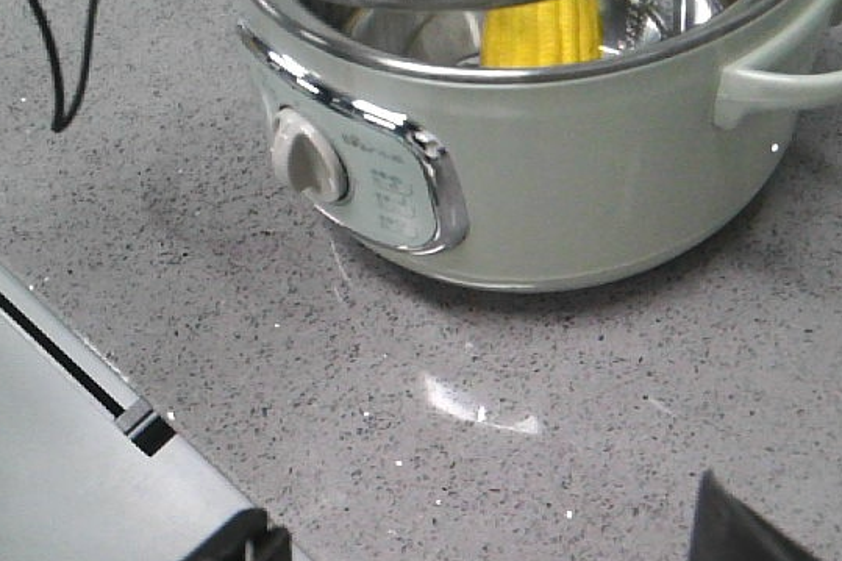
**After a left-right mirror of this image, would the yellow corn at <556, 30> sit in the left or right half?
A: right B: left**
B

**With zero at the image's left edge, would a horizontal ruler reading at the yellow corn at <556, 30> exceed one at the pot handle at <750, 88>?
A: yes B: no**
B

